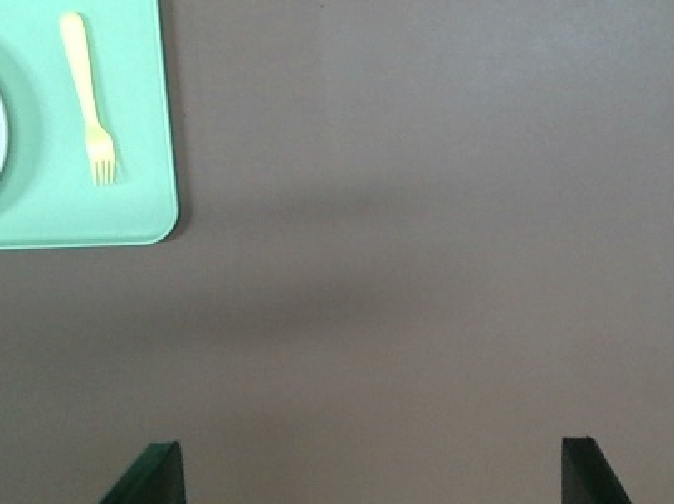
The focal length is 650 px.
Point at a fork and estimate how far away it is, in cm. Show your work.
Pixel: (73, 33)
Opposite edges: (71, 11), (107, 183)
Span in pixels = sqrt((107 - 71)^2 + (183 - 11)^2) = 176 px
True span: about 15.9 cm
Depth = focal length * true span / span in pixels = 650 * 15.9 / 176 = 58.7 cm
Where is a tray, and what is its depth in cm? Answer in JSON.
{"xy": [0, 4], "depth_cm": 58.2}
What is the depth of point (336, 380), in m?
0.64
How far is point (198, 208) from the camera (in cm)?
61.2
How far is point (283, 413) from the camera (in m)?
0.64
